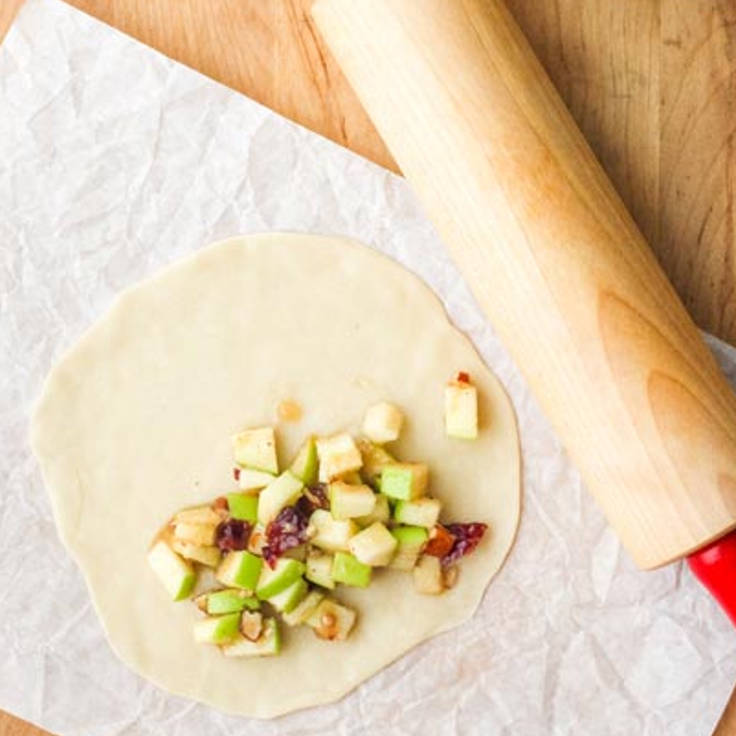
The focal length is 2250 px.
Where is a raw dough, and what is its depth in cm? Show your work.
Position in the image: (232, 380)
Edges: (92, 597), (434, 296)
Apparent size = √((434 - 92)² + (597 - 296)²) = 456 px
Real size ≈ 16.7 cm
Depth = focal length × real size / apparent size = 2250 × 16.7 / 456 = 82.4 cm
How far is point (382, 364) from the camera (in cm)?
82.8
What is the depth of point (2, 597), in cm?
82.4
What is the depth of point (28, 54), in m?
0.82
